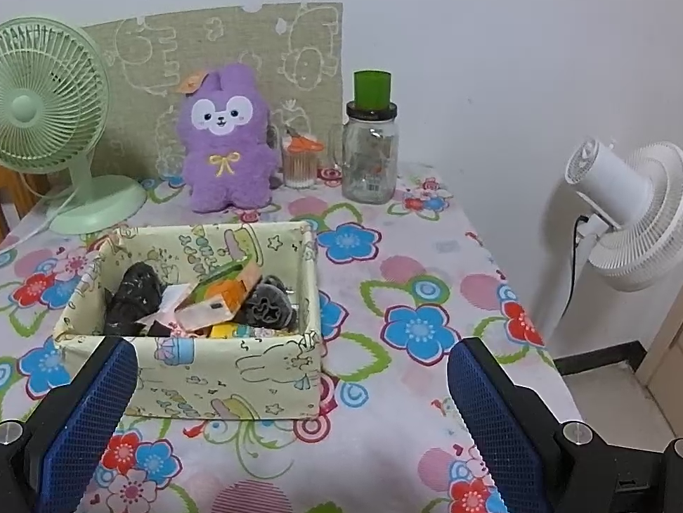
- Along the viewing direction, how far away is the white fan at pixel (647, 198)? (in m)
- Roughly 0.557 m.
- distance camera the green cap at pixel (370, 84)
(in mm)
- 552 mm.
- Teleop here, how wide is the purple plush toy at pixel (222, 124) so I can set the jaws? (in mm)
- Best guess: 124 mm.
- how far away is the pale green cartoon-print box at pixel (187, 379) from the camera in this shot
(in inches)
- About 11.3 in.
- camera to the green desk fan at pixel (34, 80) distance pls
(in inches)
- Depth: 17.4 in.
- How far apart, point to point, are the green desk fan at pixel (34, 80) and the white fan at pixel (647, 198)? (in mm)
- They're about 942 mm apart.
